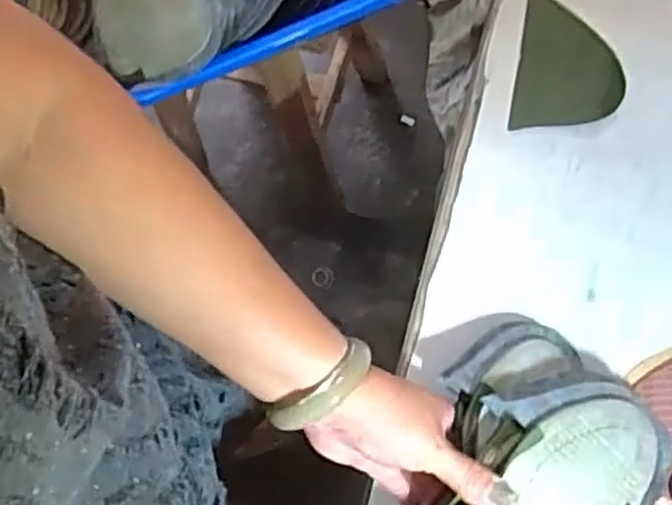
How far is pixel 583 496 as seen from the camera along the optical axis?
1.469 ft

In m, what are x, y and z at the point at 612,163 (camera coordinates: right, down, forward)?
(0.213, -0.068, 0.562)

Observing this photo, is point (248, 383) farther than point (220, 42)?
No

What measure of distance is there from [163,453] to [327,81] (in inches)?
36.97

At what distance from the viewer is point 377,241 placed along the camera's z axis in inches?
54.74

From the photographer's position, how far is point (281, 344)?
400mm

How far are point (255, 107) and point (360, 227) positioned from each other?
0.30 m

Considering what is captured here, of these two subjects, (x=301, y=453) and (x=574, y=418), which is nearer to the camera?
(x=574, y=418)

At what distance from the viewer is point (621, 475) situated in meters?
0.46

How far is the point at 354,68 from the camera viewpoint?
1.45 m

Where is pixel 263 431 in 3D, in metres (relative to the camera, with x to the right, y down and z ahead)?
(-0.116, 0.289, 1.204)

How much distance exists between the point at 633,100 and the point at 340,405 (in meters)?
0.35

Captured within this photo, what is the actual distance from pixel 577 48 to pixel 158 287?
0.40m

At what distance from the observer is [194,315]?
0.38 m

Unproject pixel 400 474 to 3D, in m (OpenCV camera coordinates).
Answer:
(0.044, 0.152, 0.504)

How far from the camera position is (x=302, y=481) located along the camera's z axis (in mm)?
1218

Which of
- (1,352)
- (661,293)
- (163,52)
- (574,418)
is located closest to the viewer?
(1,352)

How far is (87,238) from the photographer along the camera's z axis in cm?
35.4

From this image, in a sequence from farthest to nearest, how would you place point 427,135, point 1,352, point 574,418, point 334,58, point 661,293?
point 427,135, point 334,58, point 661,293, point 574,418, point 1,352

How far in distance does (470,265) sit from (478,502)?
18.7cm

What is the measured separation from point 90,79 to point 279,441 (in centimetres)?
96.3

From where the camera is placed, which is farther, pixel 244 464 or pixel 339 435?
pixel 244 464

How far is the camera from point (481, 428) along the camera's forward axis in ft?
1.56
